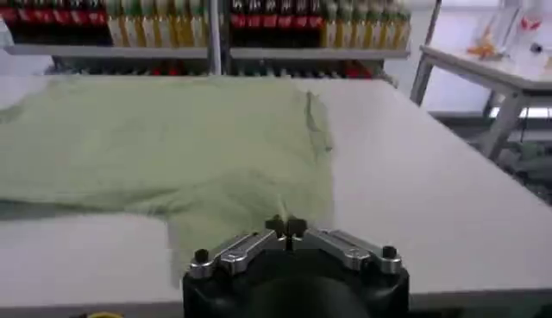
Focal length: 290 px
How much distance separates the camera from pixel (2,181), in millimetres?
about 323 mm

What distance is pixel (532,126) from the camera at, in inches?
about 90.1 in

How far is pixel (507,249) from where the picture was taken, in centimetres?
about 27.1 cm

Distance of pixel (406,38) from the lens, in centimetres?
about 138.6 cm

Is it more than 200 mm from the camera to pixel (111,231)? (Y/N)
Y

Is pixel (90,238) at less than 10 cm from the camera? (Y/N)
N

